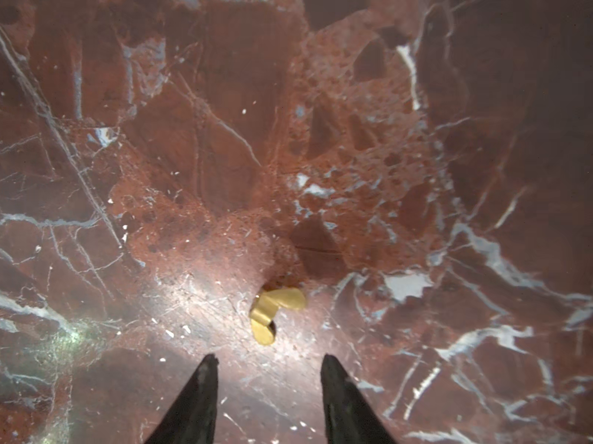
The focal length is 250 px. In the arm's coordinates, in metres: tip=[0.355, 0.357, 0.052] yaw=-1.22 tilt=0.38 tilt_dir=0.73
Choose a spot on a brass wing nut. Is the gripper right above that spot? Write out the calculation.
Brass wing nut: at (264, 306)
Where the gripper would land: (281, 314)
Error right in the image ≈ -0.007 m
Error up in the image ≈ 0.009 m
Image right, in the arm's axes = (cos(yaw), sin(yaw)) = (cos(-1.22), sin(-1.22)) = (0.344, -0.939)
Image up, in the arm's axes = (-sin(yaw), cos(yaw)) = (0.939, 0.344)
Move = error right * image right + error up * image up = -0.007 * (0.344, -0.939) + 0.009 * (0.939, 0.344) = (0.006, 0.010) m
New position = tip + move = (0.355, 0.357) + (0.006, 0.010) = (0.361, 0.367) m
Distance to move = sqrt(0.006^2 + 0.010^2) = 0.012 m
Lined up (within 0.02 m)? 0.012 < 0.02, so yes
